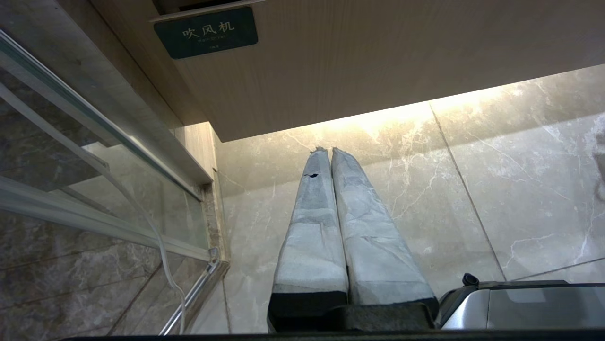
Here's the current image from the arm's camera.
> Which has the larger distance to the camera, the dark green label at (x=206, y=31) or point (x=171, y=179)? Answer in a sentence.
I'd go with point (x=171, y=179).
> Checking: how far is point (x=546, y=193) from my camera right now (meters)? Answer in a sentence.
It's 0.701 metres away.
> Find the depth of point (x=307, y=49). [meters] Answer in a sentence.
Point (x=307, y=49) sits about 0.435 metres away.
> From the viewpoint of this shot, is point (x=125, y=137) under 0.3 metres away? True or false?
false
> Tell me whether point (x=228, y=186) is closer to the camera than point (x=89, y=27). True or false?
false
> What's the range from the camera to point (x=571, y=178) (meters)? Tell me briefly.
Depth: 0.715 metres.
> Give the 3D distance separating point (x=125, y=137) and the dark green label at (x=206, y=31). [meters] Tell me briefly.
About 0.165 metres apart.
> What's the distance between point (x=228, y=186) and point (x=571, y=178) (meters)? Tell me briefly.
About 0.807 metres.
